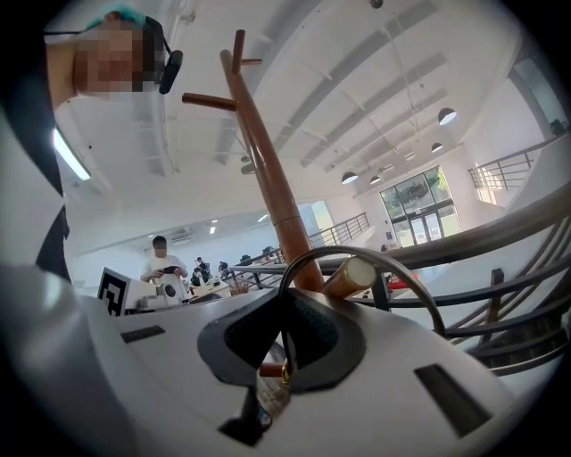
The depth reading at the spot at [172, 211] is 2.65 meters.
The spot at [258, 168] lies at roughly 0.14 meters from the camera.
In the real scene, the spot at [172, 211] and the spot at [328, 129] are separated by 4.65 meters, point to point.
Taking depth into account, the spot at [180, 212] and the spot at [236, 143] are 2.12 meters apart.
